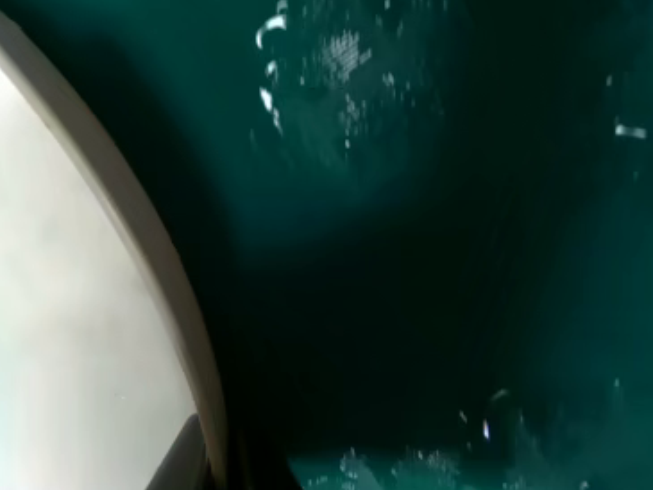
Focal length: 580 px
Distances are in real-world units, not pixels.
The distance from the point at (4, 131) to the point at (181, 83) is 29 mm.
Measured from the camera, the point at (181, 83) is 77 mm away.
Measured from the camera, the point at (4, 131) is 81 mm away.
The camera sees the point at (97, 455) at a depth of 102 mm.
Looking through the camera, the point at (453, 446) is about 91 mm away.
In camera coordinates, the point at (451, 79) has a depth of 72 mm.
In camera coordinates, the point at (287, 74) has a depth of 75 mm.
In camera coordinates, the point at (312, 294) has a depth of 86 mm.
